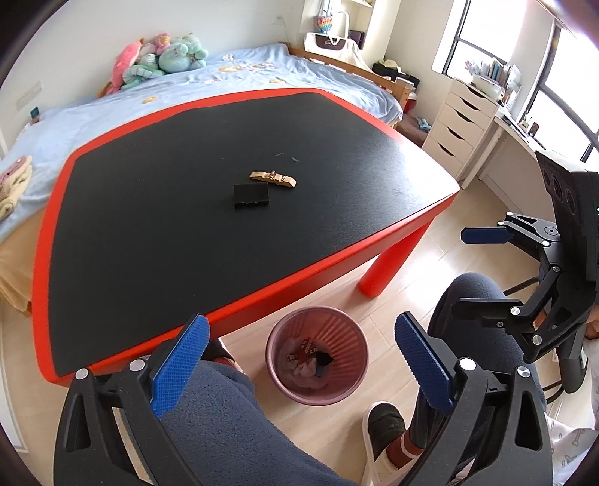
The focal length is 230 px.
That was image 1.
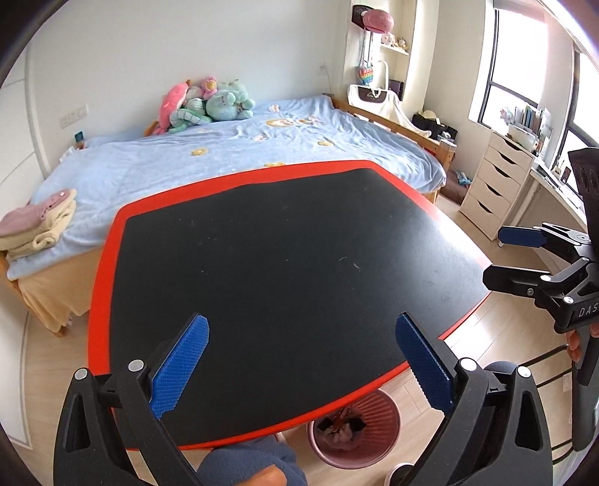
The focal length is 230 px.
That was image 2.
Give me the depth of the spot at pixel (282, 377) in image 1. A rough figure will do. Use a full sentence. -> The spot at pixel (282, 377) in image 1 appears at a camera distance of 530 millimeters.
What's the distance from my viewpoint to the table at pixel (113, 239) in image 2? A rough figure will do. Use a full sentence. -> The depth of the table at pixel (113, 239) in image 2 is 348 millimeters.
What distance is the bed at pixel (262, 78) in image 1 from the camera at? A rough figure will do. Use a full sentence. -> From the lens, the bed at pixel (262, 78) in image 1 is about 782 millimeters away.
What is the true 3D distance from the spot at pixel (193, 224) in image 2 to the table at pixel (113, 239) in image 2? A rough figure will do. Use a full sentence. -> The Euclidean distance from the spot at pixel (193, 224) in image 2 to the table at pixel (113, 239) in image 2 measures 187 millimeters.
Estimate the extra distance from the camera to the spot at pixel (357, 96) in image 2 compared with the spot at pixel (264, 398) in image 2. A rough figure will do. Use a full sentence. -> The spot at pixel (357, 96) in image 2 is farther from the camera than the spot at pixel (264, 398) in image 2 by 1151 millimeters.
